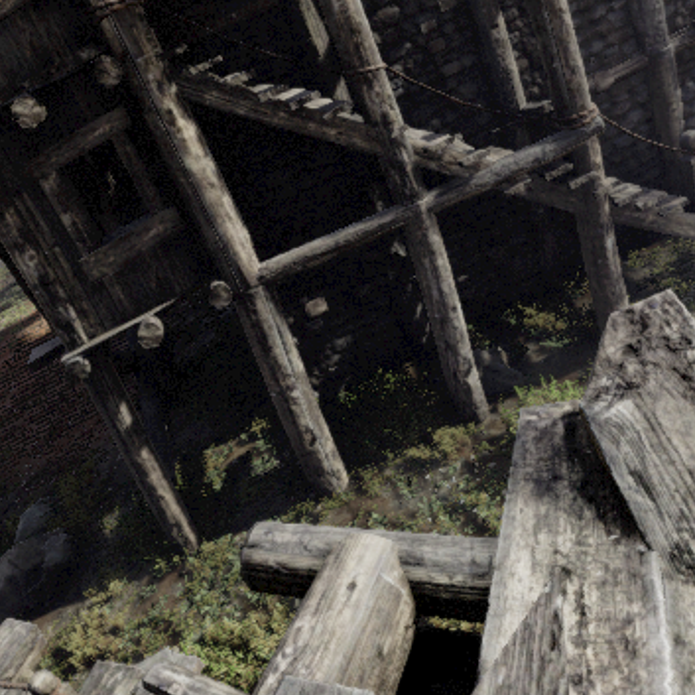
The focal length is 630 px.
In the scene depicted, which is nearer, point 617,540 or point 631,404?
point 617,540

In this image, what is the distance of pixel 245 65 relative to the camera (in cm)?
895

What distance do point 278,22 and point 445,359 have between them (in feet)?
17.4

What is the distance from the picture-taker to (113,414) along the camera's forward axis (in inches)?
316

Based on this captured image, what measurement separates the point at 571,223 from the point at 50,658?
10578mm

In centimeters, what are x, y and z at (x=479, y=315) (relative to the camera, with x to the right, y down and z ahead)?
(229, -55, 1144)

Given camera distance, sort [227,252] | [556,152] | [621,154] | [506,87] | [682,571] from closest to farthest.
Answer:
[682,571] → [227,252] → [556,152] → [506,87] → [621,154]

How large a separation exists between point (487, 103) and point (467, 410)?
189 inches

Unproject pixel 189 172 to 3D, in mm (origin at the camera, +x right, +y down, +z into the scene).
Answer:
(-1832, -2009, 7113)

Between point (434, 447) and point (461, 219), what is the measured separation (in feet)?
12.8

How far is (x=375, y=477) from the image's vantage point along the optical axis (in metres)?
9.08

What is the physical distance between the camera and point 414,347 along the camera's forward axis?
1114 centimetres

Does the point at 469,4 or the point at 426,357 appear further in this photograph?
the point at 426,357

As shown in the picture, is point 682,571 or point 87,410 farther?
point 87,410

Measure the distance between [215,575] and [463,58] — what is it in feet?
27.6

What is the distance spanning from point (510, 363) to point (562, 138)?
3.50 meters

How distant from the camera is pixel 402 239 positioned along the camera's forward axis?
10.5m

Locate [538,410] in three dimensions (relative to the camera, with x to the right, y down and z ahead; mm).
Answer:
(866, 293, 2996)

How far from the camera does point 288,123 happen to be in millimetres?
7304

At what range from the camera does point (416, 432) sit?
30.5 feet

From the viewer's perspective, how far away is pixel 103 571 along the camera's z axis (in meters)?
9.37

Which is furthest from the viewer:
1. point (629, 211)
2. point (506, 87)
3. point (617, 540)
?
point (506, 87)

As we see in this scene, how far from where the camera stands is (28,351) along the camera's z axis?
19.2 metres
